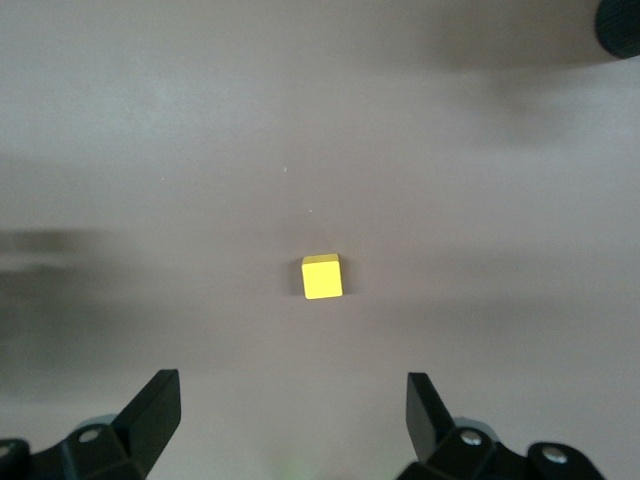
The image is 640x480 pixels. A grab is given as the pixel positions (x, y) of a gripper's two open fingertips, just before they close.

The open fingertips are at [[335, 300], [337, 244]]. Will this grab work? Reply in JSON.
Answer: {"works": true}

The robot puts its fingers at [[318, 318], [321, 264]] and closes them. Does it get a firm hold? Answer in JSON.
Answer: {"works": false, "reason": "finger_hits_object"}

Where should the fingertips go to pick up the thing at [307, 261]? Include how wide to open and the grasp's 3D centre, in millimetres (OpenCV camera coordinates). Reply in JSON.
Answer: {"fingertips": [[297, 276], [347, 271]], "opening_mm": 69, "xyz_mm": [0, 45, 540]}

